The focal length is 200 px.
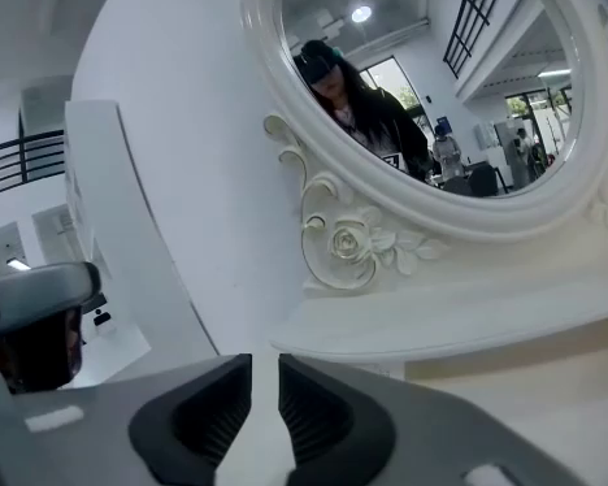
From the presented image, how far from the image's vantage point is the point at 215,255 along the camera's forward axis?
1.828ft

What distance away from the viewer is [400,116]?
243 mm

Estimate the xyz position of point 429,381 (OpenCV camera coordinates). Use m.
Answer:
(0.175, 0.177, 0.212)

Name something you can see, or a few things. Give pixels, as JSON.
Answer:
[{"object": "tabletop", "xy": [577, 407]}, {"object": "mirror", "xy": [435, 57]}]

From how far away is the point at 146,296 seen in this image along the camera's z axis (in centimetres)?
58.2

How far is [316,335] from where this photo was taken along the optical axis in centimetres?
25.9

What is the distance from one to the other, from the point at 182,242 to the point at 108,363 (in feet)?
2.16

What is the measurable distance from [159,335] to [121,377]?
0.22m

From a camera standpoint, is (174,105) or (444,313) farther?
(174,105)

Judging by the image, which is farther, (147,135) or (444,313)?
(147,135)

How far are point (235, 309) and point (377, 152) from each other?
58.3cm

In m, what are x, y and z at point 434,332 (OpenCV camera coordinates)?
(0.145, 0.092, 0.189)

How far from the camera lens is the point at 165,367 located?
0.57 meters

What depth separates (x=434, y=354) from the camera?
168 millimetres

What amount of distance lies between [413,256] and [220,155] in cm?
45.0

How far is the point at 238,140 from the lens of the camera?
1.283 feet

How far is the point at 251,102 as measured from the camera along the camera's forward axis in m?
0.34

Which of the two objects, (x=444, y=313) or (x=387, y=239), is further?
(x=387, y=239)
